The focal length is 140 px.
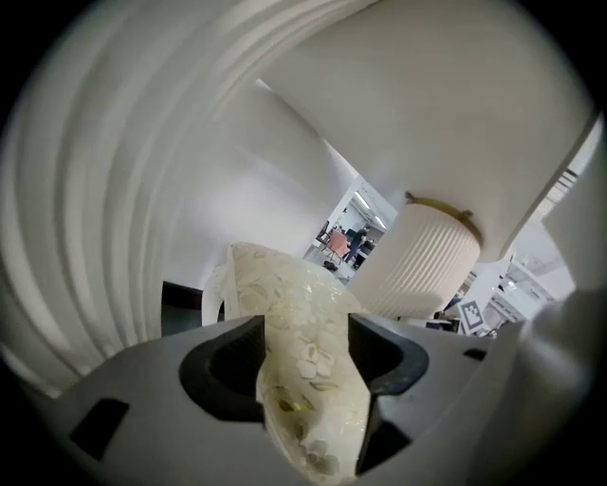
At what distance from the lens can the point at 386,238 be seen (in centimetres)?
34.3

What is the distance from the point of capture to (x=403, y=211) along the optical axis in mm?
328

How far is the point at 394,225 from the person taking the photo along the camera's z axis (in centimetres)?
33.9
